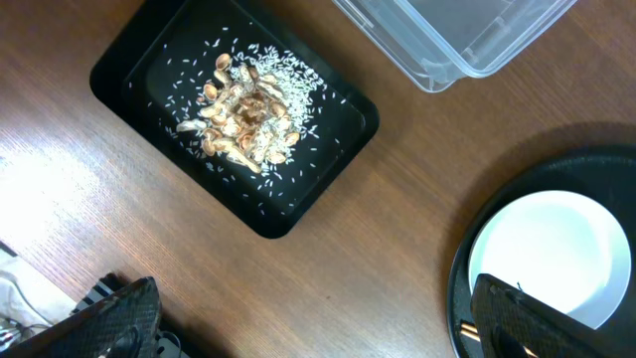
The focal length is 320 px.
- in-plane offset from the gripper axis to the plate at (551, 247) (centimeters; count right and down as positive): [+27.3, +16.4]
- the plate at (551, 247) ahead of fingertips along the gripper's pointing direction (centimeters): 23.3
